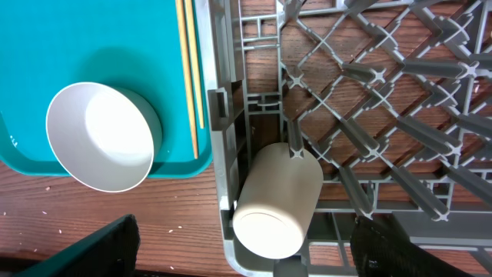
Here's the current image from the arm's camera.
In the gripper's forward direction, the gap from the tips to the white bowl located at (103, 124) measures 20.4 cm.
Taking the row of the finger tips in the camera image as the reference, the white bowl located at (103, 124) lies above it.
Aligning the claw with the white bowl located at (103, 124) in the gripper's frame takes 17.0 cm left and 3.8 cm down.
